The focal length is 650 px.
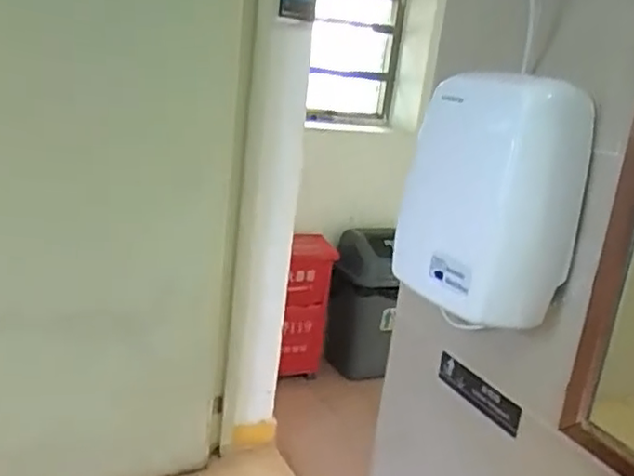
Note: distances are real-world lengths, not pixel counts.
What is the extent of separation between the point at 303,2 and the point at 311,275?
98.8cm

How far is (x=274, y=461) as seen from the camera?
1927mm

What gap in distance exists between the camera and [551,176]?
0.64 metres

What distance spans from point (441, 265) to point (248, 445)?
1.45m

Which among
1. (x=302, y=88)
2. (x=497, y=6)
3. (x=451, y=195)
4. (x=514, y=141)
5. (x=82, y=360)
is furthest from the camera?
(x=302, y=88)

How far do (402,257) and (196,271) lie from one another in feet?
3.64

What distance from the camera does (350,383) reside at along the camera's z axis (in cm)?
250.1

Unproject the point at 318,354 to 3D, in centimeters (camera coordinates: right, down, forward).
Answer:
(0.5, 45.7, 253.6)

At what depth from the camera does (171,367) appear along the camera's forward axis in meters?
1.77

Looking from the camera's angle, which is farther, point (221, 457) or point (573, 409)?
point (221, 457)

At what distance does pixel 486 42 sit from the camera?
0.94m

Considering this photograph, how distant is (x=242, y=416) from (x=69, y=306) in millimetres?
620

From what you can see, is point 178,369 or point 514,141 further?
point 178,369

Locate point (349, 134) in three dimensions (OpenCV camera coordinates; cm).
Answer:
(13.6, -44.1, 275.4)

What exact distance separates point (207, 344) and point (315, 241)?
722 millimetres

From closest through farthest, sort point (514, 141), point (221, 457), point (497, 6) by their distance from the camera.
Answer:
point (514, 141) → point (497, 6) → point (221, 457)

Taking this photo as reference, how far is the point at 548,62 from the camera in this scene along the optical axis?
2.412 feet

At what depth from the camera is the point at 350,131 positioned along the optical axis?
2779mm

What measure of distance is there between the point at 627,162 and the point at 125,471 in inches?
60.14

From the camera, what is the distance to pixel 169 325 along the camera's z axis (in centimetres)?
175.8

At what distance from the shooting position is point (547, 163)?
637mm

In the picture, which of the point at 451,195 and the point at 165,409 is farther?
the point at 165,409

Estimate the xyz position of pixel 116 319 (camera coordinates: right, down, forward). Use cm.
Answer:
(-53.2, 21.6, 171.8)
